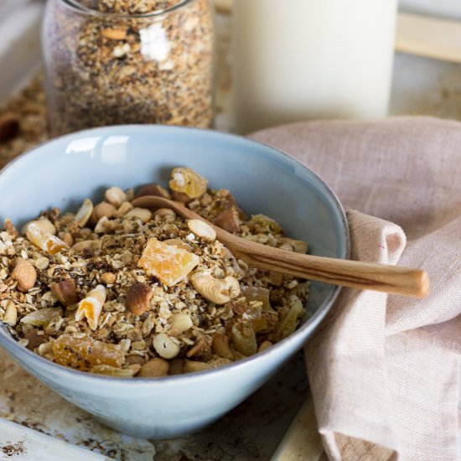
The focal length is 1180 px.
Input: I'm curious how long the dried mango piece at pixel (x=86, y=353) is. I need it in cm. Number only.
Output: 3
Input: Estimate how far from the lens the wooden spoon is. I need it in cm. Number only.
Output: 52
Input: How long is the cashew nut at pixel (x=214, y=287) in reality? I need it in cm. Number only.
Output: 2
